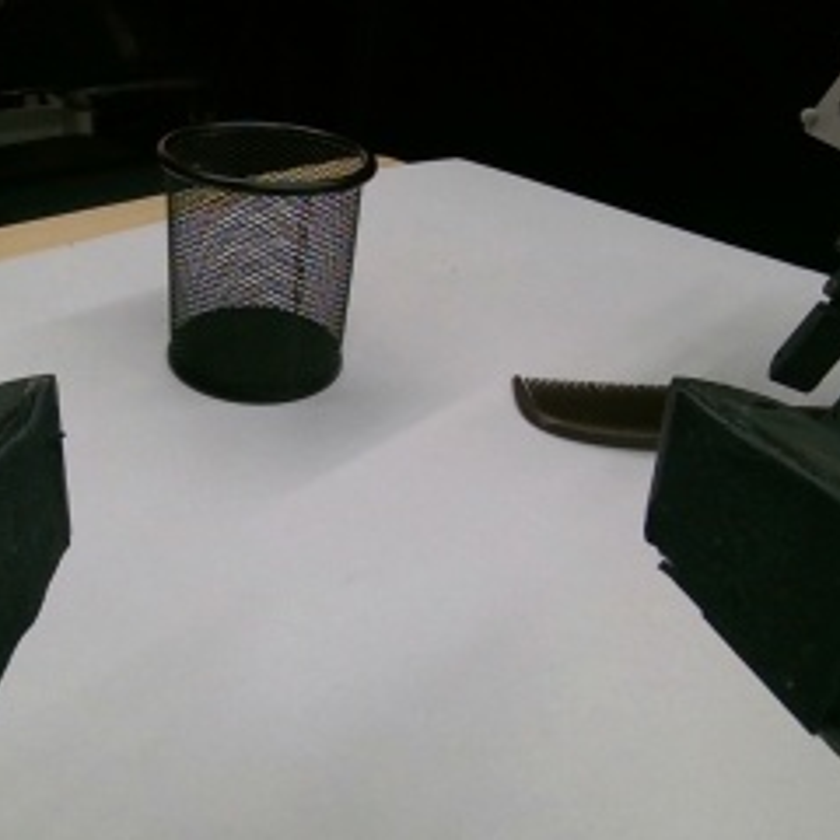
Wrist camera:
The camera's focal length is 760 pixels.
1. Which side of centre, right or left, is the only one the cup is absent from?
right
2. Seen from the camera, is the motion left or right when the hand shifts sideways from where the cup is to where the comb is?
right
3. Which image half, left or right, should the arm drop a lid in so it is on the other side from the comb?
left
